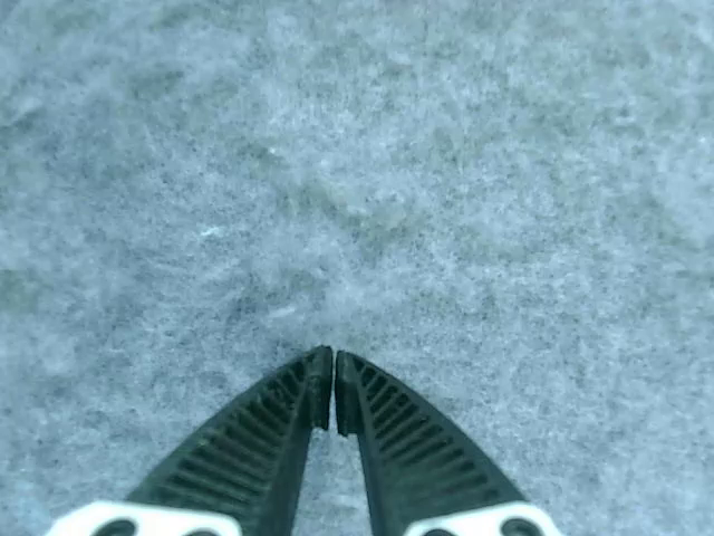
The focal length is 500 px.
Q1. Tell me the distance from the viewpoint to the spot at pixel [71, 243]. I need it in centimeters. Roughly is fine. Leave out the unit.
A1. 14

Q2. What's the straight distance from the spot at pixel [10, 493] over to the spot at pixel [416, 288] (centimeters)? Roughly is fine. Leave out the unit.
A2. 12

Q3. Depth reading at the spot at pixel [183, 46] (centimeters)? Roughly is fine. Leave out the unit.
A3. 15

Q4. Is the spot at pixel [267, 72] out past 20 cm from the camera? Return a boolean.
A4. False

